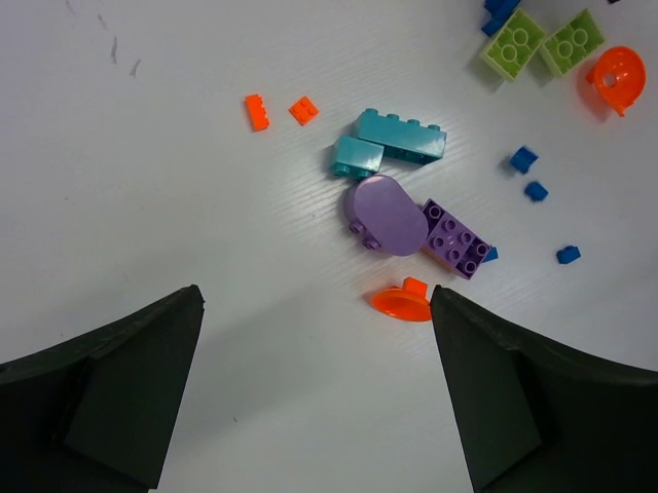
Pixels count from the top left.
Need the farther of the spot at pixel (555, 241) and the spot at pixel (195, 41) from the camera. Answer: spot at pixel (555, 241)
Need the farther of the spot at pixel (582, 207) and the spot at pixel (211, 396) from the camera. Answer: spot at pixel (582, 207)
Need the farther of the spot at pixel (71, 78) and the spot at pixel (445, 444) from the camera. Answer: spot at pixel (445, 444)
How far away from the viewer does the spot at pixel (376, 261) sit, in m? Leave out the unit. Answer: 0.312
